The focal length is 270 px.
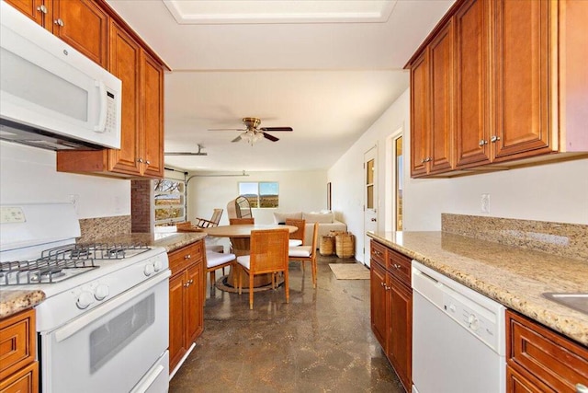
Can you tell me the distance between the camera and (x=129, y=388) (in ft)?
3.94

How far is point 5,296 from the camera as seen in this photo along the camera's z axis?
747 millimetres

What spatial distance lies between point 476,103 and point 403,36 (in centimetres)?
72

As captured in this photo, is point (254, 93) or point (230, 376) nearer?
point (230, 376)

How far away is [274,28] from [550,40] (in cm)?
133

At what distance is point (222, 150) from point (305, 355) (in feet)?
16.4

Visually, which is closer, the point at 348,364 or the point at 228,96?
the point at 348,364

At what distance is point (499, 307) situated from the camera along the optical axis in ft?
2.64

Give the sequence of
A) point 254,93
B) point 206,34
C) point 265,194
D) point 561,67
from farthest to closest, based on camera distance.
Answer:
point 265,194
point 254,93
point 206,34
point 561,67

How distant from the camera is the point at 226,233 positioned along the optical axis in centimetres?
329

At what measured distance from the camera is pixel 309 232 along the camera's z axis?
5867 mm

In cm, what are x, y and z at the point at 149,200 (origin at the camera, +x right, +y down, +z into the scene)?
(-244, 6, 457)

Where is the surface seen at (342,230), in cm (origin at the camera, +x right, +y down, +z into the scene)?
(111, 78, 623)

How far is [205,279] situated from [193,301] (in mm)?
904

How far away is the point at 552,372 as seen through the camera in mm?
655

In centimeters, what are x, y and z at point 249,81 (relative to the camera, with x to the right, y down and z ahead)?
(-45, -116, 272)

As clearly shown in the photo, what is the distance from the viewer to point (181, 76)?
2.61 meters

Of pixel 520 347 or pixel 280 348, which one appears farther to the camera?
pixel 280 348

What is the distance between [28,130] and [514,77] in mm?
2026

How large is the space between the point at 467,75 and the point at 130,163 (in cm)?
205

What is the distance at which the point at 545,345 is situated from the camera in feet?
2.22

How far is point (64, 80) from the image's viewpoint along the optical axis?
3.80 feet

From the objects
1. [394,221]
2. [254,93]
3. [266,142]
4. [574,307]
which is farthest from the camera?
[266,142]
